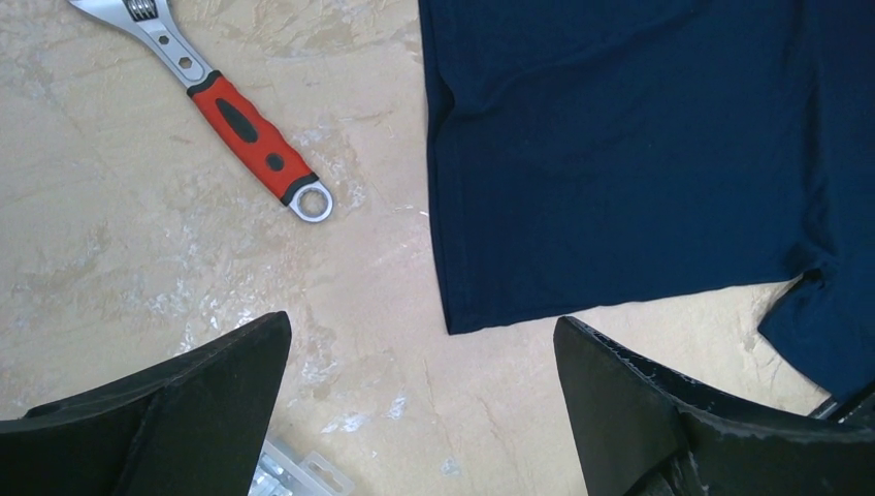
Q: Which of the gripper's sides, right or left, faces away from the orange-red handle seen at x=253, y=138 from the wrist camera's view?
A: Right.
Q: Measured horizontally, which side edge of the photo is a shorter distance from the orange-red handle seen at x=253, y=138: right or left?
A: Left.
